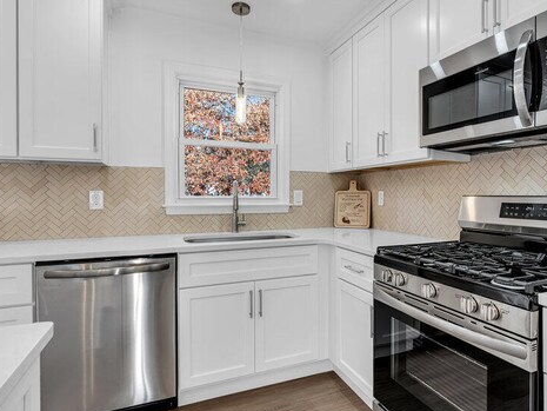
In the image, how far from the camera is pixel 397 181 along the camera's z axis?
2759 mm

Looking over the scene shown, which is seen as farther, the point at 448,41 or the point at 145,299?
the point at 145,299

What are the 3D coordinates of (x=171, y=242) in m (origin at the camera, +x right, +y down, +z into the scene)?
(-0.62, 0.22, 2.43)

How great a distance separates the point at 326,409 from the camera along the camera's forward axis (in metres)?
2.17

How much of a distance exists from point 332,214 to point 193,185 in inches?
47.0

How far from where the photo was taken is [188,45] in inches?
113

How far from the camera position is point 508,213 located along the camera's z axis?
5.85 feet

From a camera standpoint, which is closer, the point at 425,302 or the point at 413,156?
the point at 425,302

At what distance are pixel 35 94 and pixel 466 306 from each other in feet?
7.98

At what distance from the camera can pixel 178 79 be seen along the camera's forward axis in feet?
9.47

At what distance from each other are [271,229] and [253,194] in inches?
12.4

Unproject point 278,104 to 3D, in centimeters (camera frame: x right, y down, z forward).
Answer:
(5, -85, 314)

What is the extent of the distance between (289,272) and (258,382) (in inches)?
28.3

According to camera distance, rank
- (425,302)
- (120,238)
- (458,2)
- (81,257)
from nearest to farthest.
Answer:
(425,302)
(458,2)
(81,257)
(120,238)

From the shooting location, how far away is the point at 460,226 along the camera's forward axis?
2.07 metres

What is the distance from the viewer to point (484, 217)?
1.92 metres

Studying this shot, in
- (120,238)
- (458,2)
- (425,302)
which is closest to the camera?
(425,302)

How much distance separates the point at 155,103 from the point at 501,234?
7.89 ft

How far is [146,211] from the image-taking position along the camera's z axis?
278 cm

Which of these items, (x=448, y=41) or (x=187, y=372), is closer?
(x=448, y=41)

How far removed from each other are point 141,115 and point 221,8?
3.10 ft

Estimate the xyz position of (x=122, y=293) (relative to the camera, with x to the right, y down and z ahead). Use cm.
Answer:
(-79, 47, 212)

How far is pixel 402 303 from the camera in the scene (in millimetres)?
1622
